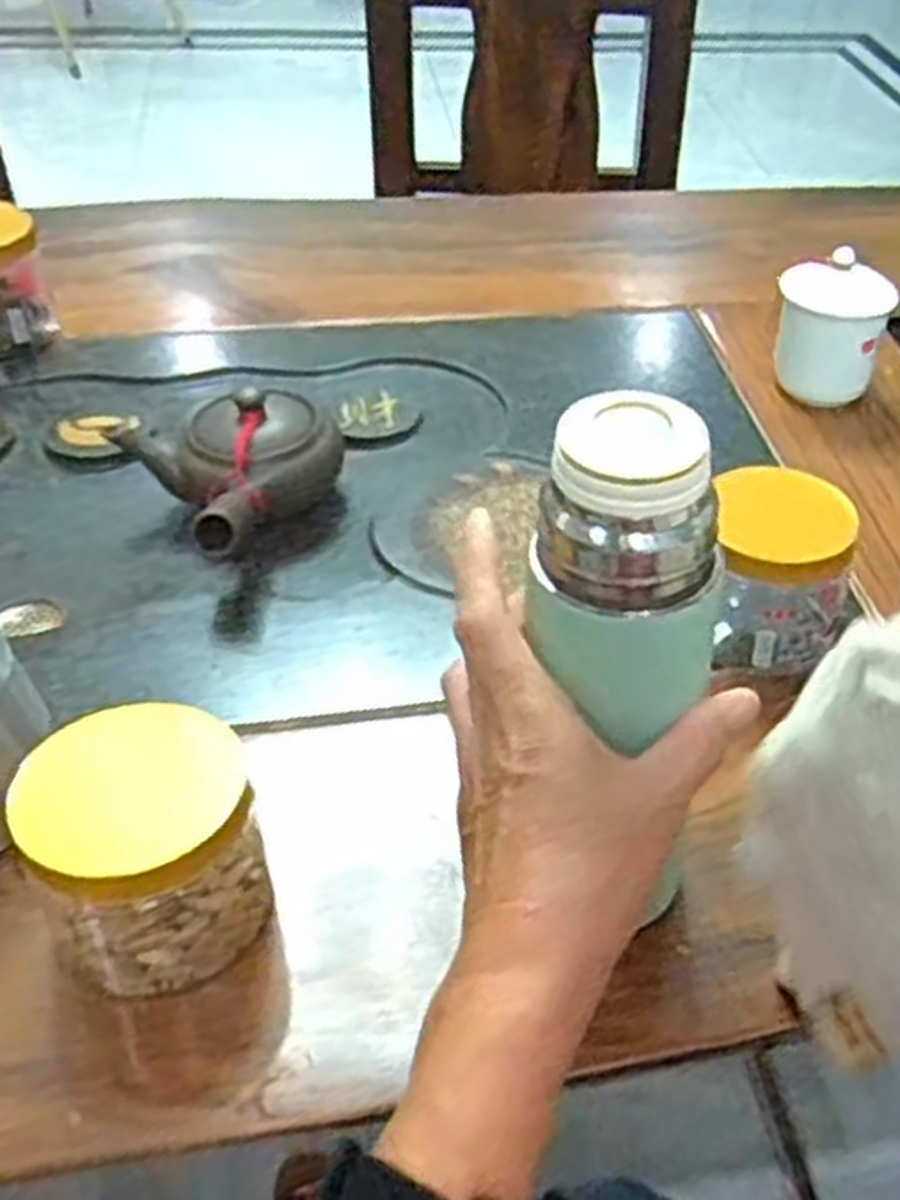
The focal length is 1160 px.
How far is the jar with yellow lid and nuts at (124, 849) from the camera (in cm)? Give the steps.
Endpoints: (139, 702), (139, 998)
Actual span ≈ 11.7 cm
Apparent span = 998 − 702 = 296 px
Distance = focal length × actual span ÷ apparent span = 1160 × 11.7 ÷ 296 = 45.9 cm
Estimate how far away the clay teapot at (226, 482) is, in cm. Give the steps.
Endpoints: (170, 494), (322, 408)
Actual span ≈ 10.4 cm
Apparent span = √((322 − 170)² + (494 − 408)²) = 175 px
Distance = focal length × actual span ÷ apparent span = 1160 × 10.4 ÷ 175 = 68.9 cm
